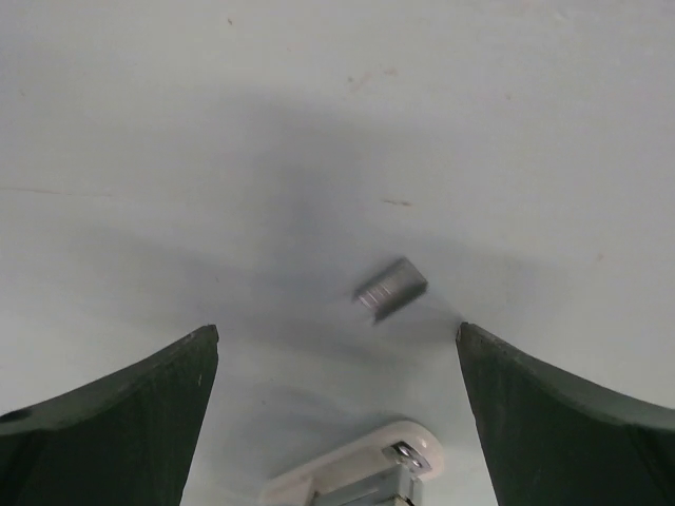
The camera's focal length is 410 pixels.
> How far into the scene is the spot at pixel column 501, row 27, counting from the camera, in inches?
4.3
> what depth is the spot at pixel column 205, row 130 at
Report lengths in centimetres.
14.4
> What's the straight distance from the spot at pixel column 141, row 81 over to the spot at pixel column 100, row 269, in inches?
3.7
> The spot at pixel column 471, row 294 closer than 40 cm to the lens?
Yes
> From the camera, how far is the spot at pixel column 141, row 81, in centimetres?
14.2
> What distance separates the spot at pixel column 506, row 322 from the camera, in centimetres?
14.9
